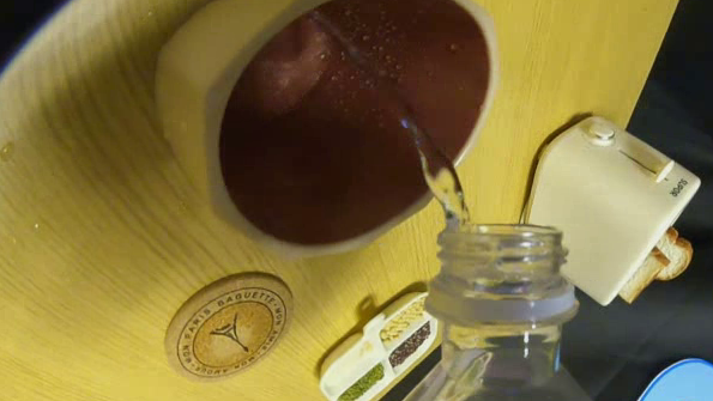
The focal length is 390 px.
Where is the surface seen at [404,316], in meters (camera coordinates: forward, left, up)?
(0.358, -0.044, -0.126)

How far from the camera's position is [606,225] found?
1.129 ft

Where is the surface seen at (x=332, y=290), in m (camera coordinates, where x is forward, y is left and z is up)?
(0.309, 0.021, -0.080)

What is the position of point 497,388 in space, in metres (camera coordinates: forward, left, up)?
(0.074, -0.030, -0.048)

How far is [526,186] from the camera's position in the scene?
44.1cm

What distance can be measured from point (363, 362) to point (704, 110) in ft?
3.515

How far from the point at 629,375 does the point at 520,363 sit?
648 millimetres

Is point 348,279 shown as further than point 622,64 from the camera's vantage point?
No

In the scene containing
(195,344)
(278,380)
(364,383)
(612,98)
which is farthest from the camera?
(612,98)

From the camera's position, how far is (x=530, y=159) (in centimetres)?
40.8

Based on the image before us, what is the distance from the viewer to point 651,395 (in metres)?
0.439

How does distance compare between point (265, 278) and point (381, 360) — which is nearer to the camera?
point (265, 278)

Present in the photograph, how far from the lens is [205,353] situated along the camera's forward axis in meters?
0.229

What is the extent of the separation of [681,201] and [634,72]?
10.19 inches

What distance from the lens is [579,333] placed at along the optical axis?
0.558 meters

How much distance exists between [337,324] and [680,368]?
61.9 centimetres

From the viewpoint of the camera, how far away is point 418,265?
38.5cm

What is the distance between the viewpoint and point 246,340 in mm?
251

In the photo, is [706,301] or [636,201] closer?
[636,201]

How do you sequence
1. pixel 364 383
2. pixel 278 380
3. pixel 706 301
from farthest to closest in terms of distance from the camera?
1. pixel 706 301
2. pixel 364 383
3. pixel 278 380

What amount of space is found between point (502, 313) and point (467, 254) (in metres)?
0.017

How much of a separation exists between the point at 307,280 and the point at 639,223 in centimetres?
30.8

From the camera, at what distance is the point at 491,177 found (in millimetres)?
382
